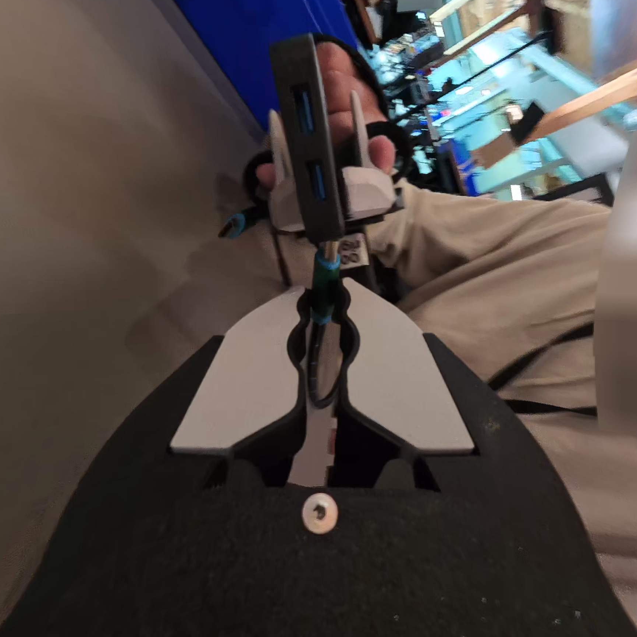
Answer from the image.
**Taking the surface at [51, 372] as the closer one, how much farther is the surface at [616, 64]?**
2.82 m

**Guess how far the surface at [309, 277] is from the lens.**
0.33 m

**am i right that the surface at [618, 13] is further from camera than the surface at [608, 125]
Yes or no?**
no

**Checking: how far is the surface at [618, 109] from my camera right now?**
3.34 m

**Depth of the surface at [438, 424] from the viewer?**
0.07 m

**dist the surface at [608, 125] to the surface at [51, 372]?**
5.83 m

